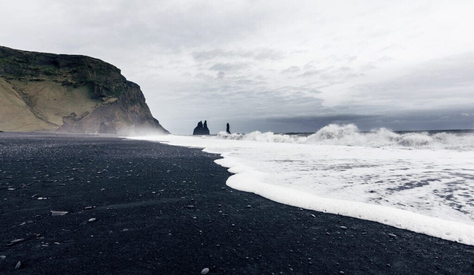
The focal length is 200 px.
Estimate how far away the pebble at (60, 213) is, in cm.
354.5
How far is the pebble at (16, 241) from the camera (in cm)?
263.6
